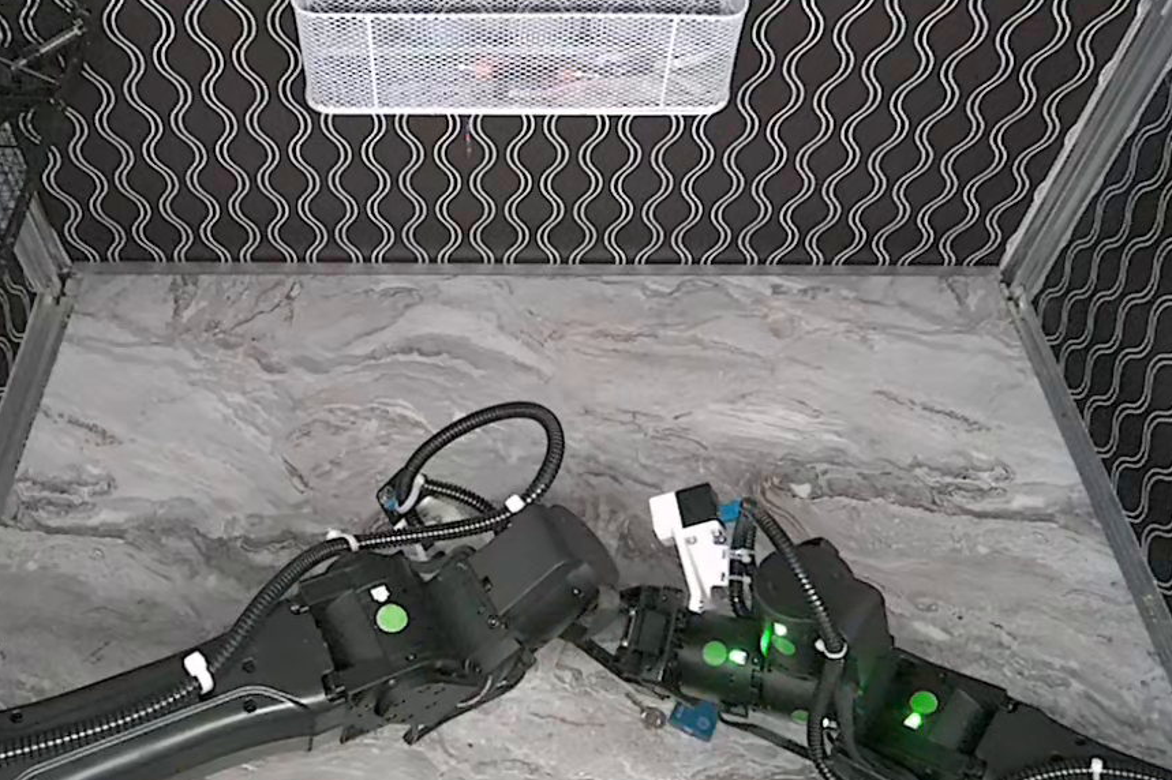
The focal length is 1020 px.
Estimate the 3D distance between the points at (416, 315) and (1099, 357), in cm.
75.8
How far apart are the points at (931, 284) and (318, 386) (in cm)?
72.7
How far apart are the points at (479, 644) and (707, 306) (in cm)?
74.8
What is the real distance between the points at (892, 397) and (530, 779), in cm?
57.6
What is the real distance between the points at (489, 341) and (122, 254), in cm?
47.5
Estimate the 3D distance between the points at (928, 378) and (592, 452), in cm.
39.5
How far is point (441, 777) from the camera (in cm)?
85.7
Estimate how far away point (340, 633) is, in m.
0.493
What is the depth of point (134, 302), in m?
1.201
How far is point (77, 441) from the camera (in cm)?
106.8
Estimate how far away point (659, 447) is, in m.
1.071
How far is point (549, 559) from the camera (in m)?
0.527
